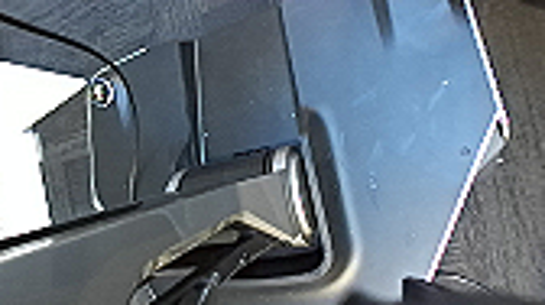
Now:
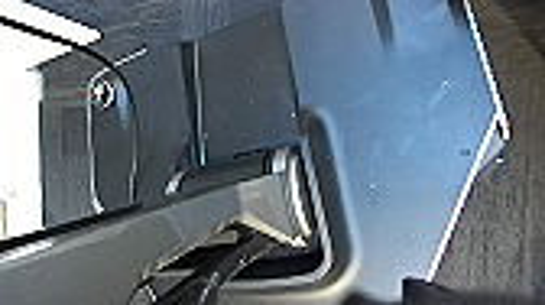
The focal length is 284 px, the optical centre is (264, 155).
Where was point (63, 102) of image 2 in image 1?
[62, 156]
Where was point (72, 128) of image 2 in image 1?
[76, 179]
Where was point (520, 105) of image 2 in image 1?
[504, 45]
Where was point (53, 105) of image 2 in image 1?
[53, 161]
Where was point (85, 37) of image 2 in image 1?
[71, 89]
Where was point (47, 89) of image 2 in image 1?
[44, 147]
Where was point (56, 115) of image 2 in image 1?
[58, 170]
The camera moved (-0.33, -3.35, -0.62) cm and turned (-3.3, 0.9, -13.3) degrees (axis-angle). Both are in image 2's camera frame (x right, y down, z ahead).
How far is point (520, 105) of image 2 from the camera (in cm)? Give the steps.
Same point in image 1: (504, 45)
Lens distortion: small
Without the rotation = (504, 45) rotated by (3.3, -0.9, 13.3) degrees = (521, 86)
Shift in y = 86 - 105 = -19 px
Pixels from centre = 86 - 155 = -69 px
Depth = (focal length · move down - pixels from centre · move ahead) / shift = (284 · (-3.35) - (-69) · (-0.62)) / (-19) = (-951.4 - 42.78) / (-19) = -994.18 / (-19) = 52.3 cm
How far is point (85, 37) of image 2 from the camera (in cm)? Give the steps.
Same point in image 1: (71, 89)
Lens distortion: small
Without the rotation = (71, 89) rotated by (3.3, -0.9, 13.3) degrees = (84, 26)
Shift in y = 26 - 37 = -11 px
Pixels from centre = 26 - 155 = -129 px
Depth = (focal length · move down - pixels from centre · move ahead) / shift = (284 · (-3.35) - (-129) · (-0.62)) / (-11) = (-951.4 - 79.98) / (-11) = -1031.38 / (-11) = 93.8 cm
